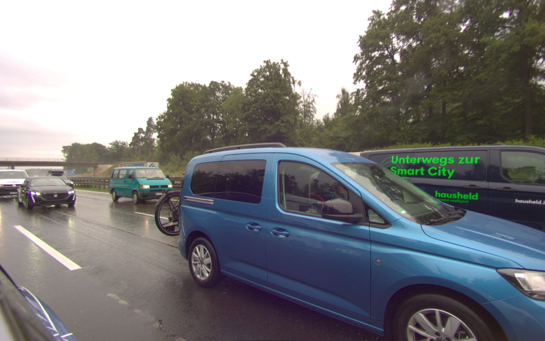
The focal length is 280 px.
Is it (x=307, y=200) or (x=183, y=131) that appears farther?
(x=183, y=131)

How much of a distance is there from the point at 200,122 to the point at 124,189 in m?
62.0

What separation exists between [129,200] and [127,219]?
1010 mm

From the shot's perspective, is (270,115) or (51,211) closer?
(51,211)

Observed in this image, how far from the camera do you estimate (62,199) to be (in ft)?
43.2

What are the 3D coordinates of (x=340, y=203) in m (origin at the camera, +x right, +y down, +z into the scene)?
(0.90, 0.41, 3.53)

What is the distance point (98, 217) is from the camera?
397 inches

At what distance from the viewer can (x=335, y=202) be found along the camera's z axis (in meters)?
3.89

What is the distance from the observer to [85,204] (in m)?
14.7

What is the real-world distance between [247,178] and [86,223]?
26.2ft

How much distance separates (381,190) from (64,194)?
14680 mm

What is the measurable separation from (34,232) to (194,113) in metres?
74.2

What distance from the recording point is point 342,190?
2.53 meters

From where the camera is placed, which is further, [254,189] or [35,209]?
[35,209]

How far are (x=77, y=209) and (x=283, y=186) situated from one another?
1314 centimetres

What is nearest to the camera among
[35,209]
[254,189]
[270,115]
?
[254,189]

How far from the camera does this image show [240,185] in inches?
128

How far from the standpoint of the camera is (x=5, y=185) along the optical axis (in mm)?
18455

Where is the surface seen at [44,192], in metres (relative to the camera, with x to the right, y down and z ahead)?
(-10.12, 1.00, 12.79)

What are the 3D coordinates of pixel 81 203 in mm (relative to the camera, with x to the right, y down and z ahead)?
(-10382, 1807, 15694)

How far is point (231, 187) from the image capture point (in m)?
3.21

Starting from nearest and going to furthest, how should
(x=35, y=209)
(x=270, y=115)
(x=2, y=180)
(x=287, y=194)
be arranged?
(x=287, y=194) < (x=35, y=209) < (x=2, y=180) < (x=270, y=115)

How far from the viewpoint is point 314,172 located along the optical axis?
269 cm
